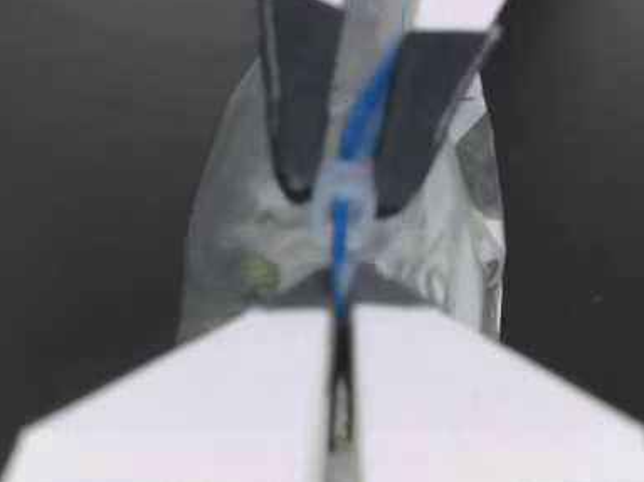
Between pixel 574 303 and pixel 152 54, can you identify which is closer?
pixel 574 303

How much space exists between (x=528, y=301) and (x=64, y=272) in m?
0.149

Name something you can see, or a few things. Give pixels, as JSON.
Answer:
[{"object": "small white slider", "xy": [347, 188]}]

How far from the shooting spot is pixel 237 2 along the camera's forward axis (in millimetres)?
438

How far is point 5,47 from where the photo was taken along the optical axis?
419 millimetres

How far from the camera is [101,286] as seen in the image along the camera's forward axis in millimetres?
340

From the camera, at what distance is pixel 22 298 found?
13.27 inches

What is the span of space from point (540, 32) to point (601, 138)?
6.5 centimetres

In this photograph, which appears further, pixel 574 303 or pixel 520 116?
pixel 520 116

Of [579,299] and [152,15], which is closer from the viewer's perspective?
[579,299]

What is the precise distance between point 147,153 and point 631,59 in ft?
0.640

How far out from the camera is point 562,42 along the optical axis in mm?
433

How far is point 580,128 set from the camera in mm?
399

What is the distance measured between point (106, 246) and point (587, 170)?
17.1cm

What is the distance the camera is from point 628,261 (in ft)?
1.167

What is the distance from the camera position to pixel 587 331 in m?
0.336

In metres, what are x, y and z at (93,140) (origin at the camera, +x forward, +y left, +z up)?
(0.384, 0.082, 0.036)

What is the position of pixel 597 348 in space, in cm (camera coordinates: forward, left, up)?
(33.2, -8.5, -3.3)
